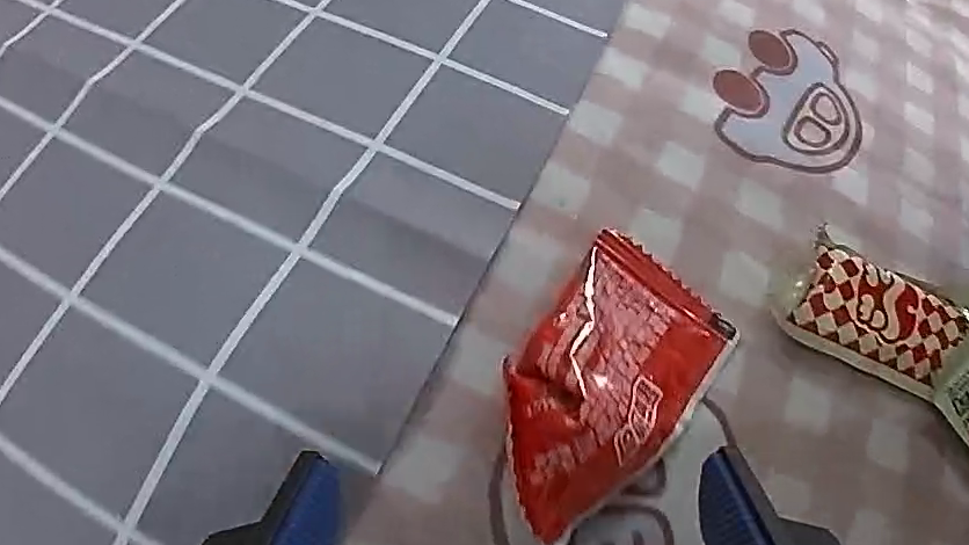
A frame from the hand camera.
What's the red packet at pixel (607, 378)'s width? 3.4 cm
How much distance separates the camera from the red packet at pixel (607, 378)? 13.2 cm
